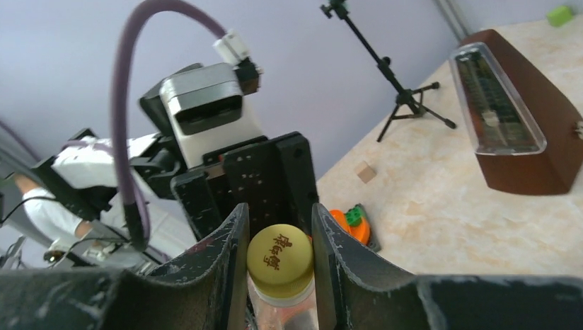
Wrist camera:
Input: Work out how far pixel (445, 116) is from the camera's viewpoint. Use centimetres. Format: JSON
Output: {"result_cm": 61.5}
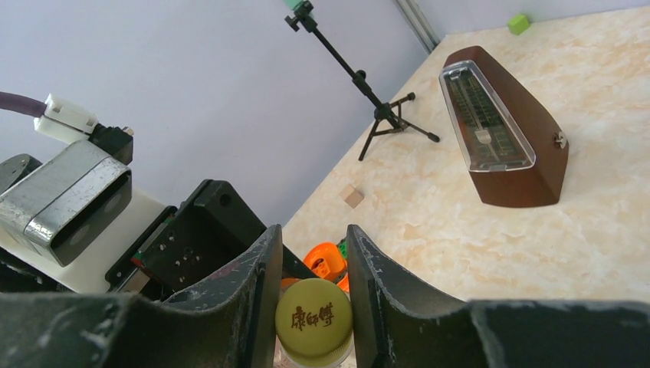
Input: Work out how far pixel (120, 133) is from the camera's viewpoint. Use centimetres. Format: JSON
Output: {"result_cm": 15.3}
